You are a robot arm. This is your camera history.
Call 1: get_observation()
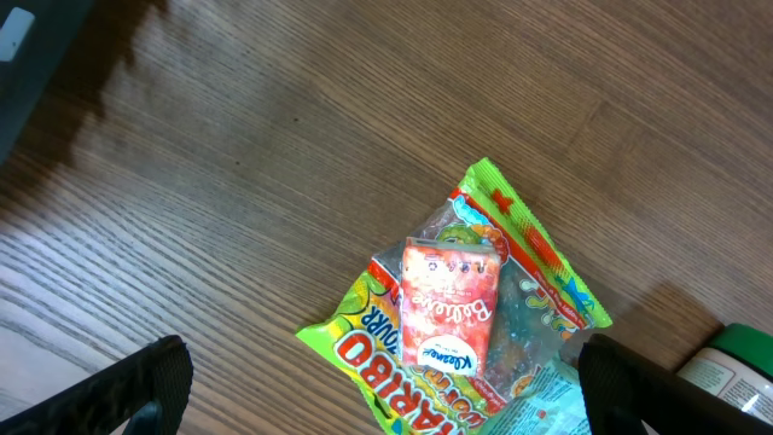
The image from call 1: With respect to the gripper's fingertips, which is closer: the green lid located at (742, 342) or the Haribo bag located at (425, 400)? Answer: The Haribo bag.
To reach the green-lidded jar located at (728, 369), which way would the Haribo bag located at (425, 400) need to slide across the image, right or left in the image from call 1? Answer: Right.
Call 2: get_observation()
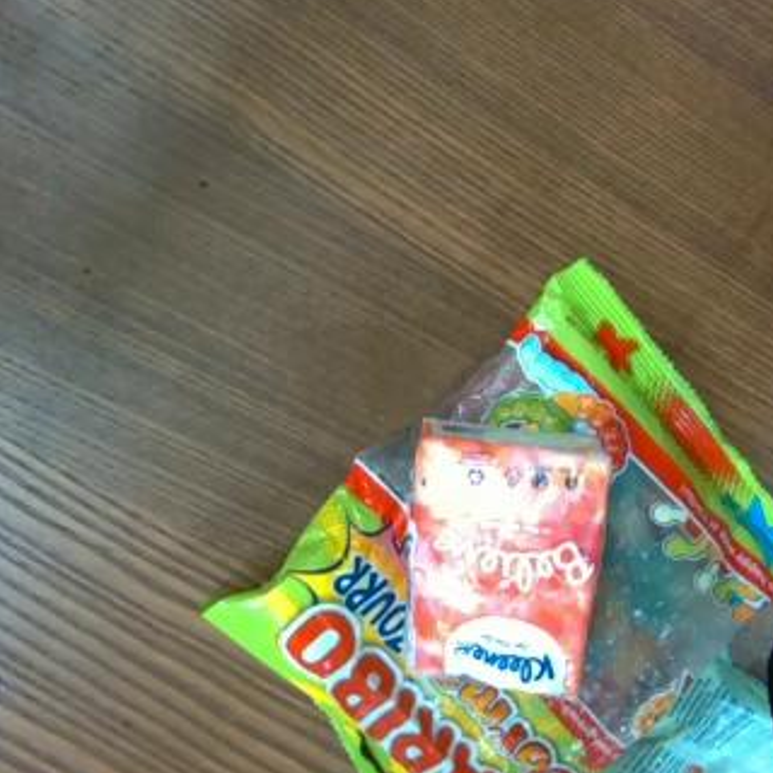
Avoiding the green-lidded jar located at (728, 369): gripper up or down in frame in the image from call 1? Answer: Up.
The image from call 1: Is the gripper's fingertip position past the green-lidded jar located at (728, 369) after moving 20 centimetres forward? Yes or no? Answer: Yes.
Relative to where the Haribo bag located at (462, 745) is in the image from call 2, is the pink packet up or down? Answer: Up.
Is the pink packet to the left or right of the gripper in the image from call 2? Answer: Right.
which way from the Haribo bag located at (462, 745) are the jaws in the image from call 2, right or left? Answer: Left.
